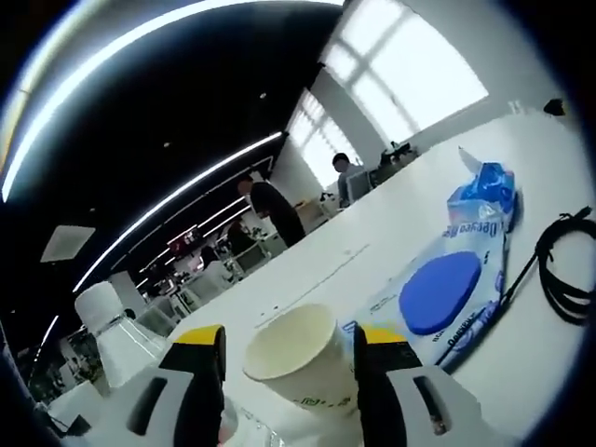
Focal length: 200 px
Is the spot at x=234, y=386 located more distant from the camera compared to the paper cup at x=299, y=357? yep
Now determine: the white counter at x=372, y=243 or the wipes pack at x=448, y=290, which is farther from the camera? white counter
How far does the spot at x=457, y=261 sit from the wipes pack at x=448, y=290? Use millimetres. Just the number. 45
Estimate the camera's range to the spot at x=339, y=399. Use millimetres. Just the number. 98
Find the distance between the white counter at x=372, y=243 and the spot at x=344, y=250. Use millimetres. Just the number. 85
